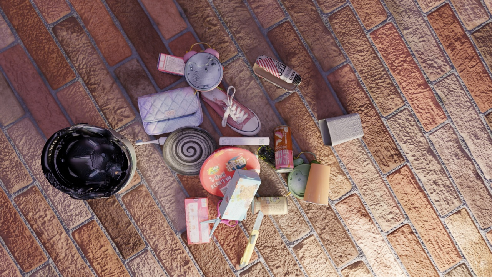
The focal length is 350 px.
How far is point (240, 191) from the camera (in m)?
1.093
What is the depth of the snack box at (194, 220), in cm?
117.4
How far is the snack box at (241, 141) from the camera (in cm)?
114.3
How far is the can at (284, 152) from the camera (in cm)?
114.2
